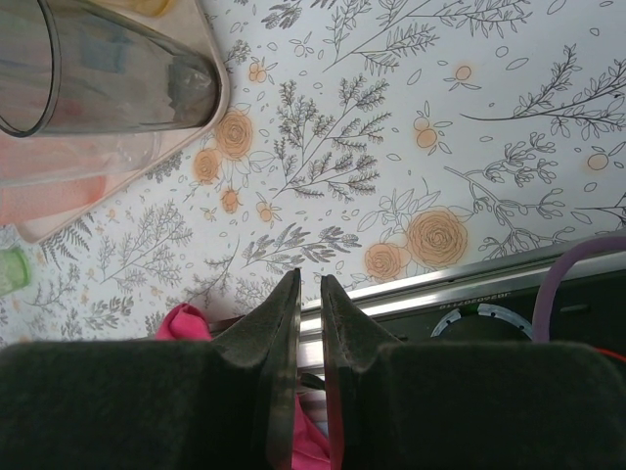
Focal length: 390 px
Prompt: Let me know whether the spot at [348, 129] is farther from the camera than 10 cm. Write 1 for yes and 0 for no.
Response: 1

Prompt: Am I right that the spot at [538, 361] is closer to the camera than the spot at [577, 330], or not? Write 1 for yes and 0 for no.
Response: 1

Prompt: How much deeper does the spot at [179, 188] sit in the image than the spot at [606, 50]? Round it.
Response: 16 cm

